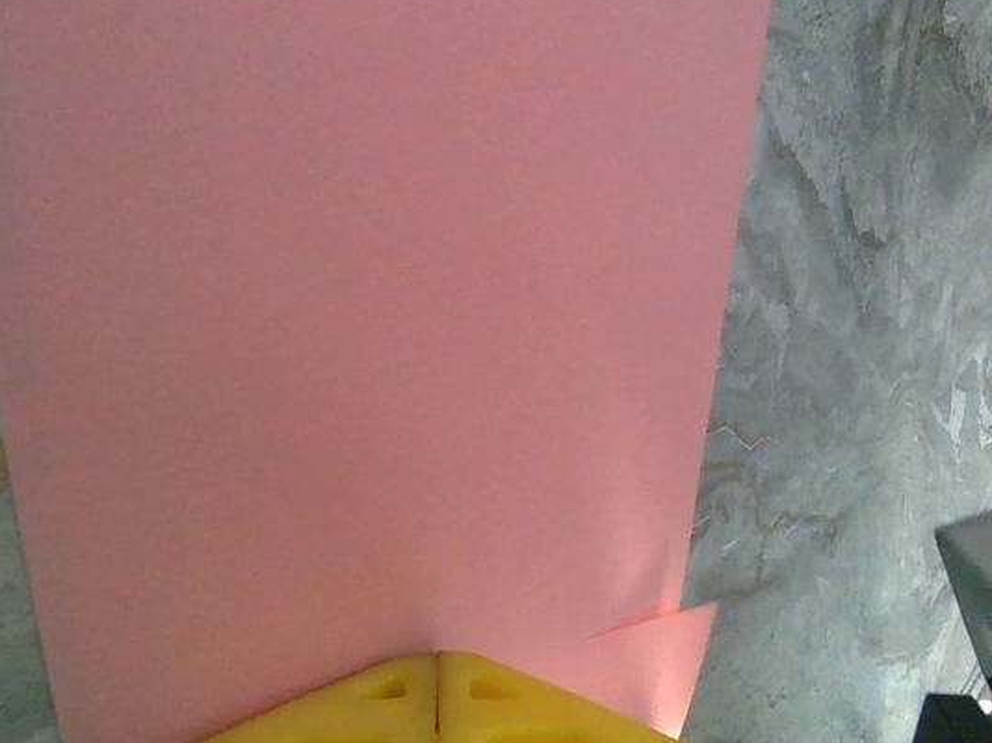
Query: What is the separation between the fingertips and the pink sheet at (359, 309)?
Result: I estimate 5.0 cm.
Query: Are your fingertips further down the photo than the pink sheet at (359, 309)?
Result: Yes.
